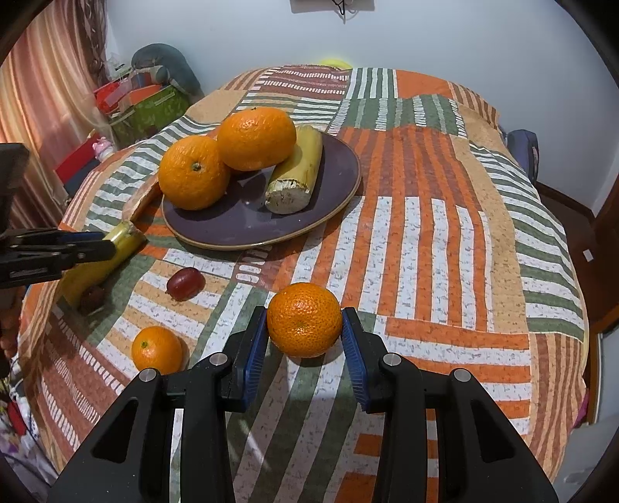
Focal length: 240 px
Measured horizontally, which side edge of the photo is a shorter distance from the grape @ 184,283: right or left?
Left
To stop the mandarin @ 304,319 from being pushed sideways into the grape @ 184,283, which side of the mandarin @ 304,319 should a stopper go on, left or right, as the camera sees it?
Left
